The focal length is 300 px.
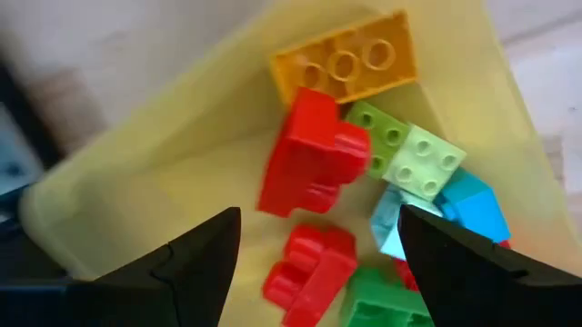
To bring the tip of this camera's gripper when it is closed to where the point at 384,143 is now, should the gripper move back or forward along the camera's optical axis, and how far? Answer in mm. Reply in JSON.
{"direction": "forward", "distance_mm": 40}

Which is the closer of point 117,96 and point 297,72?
point 297,72

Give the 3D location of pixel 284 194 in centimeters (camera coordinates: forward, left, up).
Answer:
(14.3, 0.5, -1.4)

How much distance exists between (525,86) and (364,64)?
0.095m

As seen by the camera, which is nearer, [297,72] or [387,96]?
[297,72]

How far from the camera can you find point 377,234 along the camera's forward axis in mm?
168

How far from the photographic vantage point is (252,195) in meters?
0.187

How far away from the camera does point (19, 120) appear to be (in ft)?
0.523

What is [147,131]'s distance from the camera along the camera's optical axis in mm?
176

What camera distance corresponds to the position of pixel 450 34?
0.493ft

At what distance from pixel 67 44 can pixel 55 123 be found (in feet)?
0.160

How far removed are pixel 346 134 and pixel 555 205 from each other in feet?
0.500

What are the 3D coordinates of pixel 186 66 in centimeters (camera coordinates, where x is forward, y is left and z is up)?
(16.2, 5.9, 5.5)

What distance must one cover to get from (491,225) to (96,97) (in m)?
0.230

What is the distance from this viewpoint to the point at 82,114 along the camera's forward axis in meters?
0.174

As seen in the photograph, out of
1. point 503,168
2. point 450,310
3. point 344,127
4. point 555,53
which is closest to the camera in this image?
point 450,310

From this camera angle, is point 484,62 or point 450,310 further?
point 484,62

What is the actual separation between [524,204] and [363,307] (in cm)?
11.8

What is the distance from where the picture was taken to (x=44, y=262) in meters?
0.146

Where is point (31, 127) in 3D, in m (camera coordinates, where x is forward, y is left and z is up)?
(0.167, 0.150, 0.022)

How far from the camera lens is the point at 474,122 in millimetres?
164

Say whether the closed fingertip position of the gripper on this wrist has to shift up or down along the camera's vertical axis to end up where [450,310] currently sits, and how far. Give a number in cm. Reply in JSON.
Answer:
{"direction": "down", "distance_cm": 1.9}

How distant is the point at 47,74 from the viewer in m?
0.168

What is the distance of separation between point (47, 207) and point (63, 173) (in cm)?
3.4

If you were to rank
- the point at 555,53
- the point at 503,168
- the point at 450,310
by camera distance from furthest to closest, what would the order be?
the point at 503,168 > the point at 555,53 > the point at 450,310

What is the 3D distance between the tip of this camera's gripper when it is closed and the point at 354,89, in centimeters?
6.6

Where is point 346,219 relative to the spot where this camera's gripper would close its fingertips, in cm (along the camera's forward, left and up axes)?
(7.9, -2.4, -1.5)
